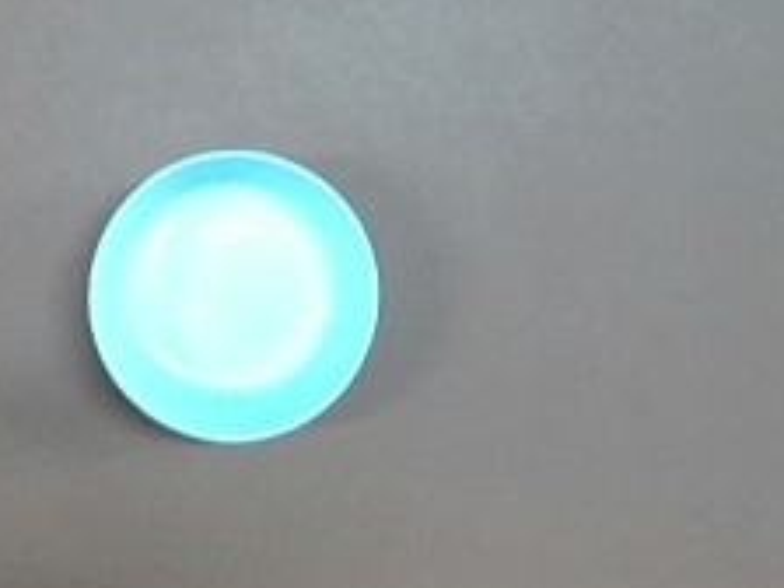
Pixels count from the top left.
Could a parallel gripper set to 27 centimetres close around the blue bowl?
yes
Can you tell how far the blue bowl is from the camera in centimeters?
Its depth is about 59 centimetres.
